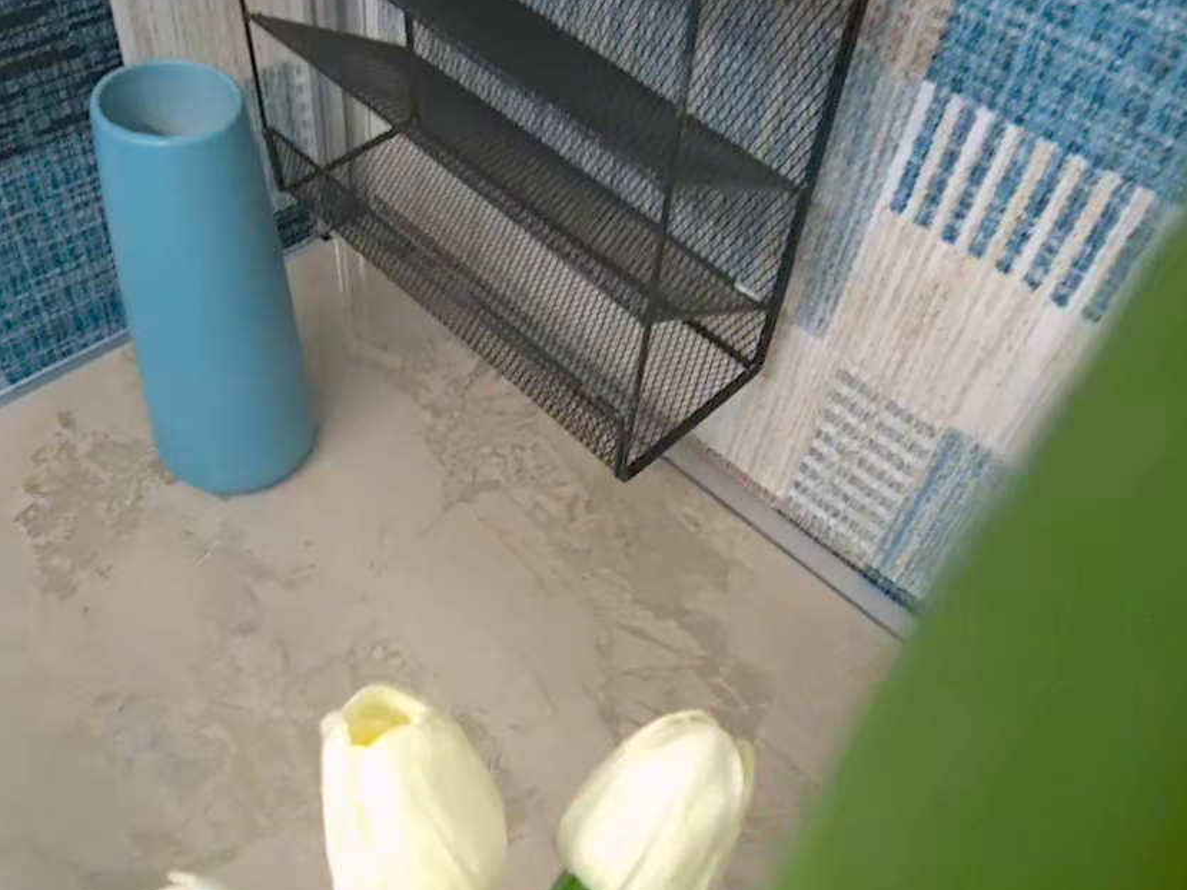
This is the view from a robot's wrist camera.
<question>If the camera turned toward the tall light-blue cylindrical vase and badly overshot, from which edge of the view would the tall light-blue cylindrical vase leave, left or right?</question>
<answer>right</answer>
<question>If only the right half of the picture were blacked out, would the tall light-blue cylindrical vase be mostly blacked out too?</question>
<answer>no</answer>
